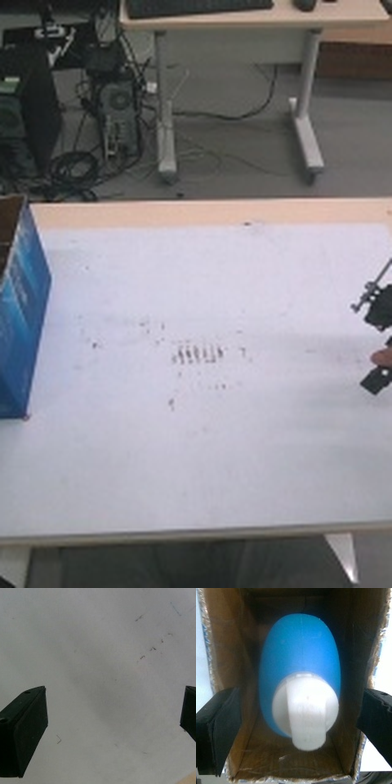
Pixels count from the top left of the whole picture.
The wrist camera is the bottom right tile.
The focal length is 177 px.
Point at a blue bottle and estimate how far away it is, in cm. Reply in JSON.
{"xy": [300, 657], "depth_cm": 10.0}
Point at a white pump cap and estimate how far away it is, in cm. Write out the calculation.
Position in the image: (305, 710)
Edges: (283, 732), (329, 685)
Apparent span = √((329 - 283)² + (732 - 685)²) = 66 px
Actual span ≈ 3.1 cm
Distance from the camera = focal length · actual span / apparent span = 177 · 3.1 / 66 = 8.3 cm
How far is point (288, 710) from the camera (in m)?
0.080
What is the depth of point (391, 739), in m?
0.072
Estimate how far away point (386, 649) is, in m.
0.264
